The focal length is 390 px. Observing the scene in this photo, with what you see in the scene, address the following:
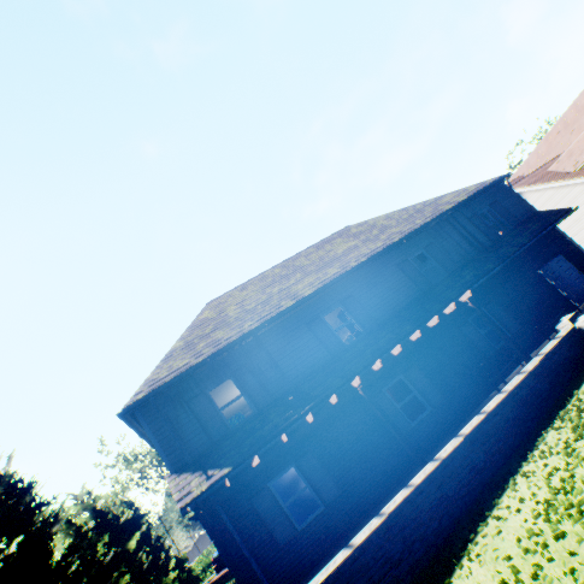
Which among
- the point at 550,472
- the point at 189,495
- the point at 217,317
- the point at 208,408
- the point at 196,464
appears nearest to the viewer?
the point at 550,472

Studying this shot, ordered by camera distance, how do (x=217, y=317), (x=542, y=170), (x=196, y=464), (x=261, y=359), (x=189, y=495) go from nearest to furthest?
(x=189, y=495) < (x=196, y=464) < (x=261, y=359) < (x=217, y=317) < (x=542, y=170)

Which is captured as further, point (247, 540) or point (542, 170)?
point (542, 170)

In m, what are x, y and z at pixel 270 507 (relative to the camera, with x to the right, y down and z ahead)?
(-0.63, 6.38, 11.07)

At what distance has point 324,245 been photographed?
21691 mm

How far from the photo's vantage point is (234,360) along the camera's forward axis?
1327 centimetres

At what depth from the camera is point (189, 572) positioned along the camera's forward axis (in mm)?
33984

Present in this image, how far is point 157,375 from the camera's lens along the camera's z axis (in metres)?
13.2

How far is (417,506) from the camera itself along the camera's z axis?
7036 mm

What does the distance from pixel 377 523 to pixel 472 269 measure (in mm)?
12197

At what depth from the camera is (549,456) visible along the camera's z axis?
6596mm

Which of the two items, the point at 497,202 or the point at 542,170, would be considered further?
the point at 542,170

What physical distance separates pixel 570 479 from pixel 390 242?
12.4 metres

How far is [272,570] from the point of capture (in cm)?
1032

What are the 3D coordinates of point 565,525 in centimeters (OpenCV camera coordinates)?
(363, 311, 491)

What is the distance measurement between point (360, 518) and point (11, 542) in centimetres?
1549

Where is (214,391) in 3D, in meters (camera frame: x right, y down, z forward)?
(-3.19, 4.18, 15.85)

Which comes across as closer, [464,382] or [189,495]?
[189,495]

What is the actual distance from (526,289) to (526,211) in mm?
4936

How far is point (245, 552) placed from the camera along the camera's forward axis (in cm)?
1034

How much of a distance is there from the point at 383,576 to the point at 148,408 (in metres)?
8.42

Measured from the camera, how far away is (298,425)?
36.3ft

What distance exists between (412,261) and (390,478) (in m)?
8.85
